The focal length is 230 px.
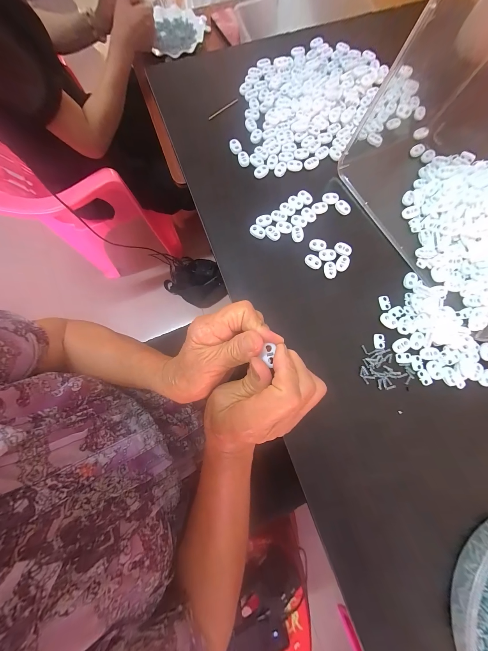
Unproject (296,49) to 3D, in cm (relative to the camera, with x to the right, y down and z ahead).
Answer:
(8.5, -44.3, 36.6)

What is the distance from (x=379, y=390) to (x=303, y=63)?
1.664 ft

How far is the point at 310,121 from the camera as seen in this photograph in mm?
336

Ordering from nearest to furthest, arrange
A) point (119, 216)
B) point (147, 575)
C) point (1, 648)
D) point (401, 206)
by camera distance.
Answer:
point (1, 648) < point (147, 575) < point (401, 206) < point (119, 216)

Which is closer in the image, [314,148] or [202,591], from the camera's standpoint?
[202,591]

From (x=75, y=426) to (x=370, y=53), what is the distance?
2.138ft

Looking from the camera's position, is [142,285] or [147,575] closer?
[147,575]

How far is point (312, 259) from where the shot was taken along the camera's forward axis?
0.979 feet

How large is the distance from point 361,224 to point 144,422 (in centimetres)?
37.3

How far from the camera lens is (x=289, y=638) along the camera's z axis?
48.2 cm

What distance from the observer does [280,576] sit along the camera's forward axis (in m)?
0.48

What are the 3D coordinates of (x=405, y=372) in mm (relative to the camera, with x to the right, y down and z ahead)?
(197, 58, 278)

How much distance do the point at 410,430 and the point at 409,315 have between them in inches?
5.38

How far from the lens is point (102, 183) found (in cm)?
62.2

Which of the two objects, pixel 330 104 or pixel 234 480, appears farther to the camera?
pixel 330 104

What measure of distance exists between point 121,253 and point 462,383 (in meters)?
1.11

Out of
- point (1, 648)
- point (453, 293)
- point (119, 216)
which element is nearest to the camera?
point (1, 648)

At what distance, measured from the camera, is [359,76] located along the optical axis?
0.35 metres

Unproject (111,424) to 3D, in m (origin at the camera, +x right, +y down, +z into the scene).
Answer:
(-0.133, 0.100, 0.229)

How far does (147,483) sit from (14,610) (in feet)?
0.35

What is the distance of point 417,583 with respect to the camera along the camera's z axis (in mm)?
235

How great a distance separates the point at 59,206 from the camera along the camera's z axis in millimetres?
613

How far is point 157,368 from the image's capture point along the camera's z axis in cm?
22.5
